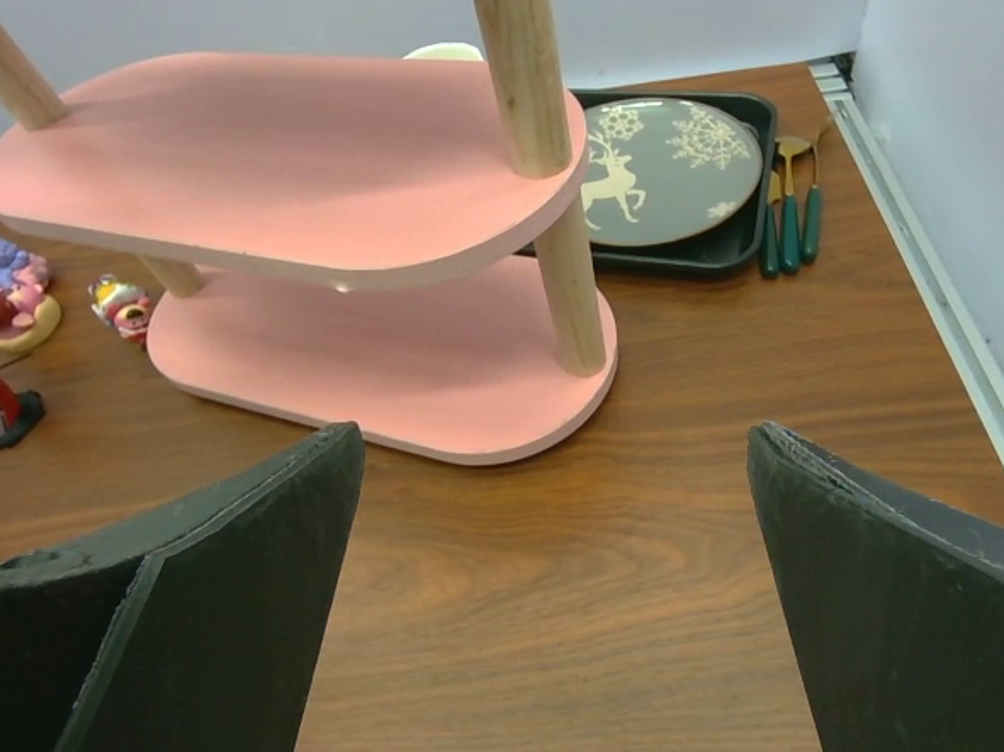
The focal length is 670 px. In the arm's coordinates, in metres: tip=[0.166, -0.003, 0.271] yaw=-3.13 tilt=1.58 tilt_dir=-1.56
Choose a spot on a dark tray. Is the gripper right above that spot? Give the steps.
Dark tray: pixel (716, 252)
Going straight down, the gripper lands at: (636, 708)
Gap right in the image: about 0.087 m
Gap up in the image: about 0.323 m
Image right, in the arm's axes = (cos(yaw), sin(yaw)) = (cos(-3.13), sin(-3.13)) = (-1.000, -0.012)
Image up, in the arm's axes = (-sin(yaw), cos(yaw)) = (0.012, -1.000)
Move = gap right * image right + gap up * image up = 0.087 * (-1.000, -0.012) + 0.323 * (0.012, -1.000) = (-0.083, -0.324) m
New position = tip + move = (0.166, -0.003) + (-0.083, -0.324) = (0.083, -0.327) m
Length of the move = sqrt((-0.083)^2 + (-0.324)^2) = 0.334 m
Lined up (within 0.02 m)? 0.334 >= 0.02, so no
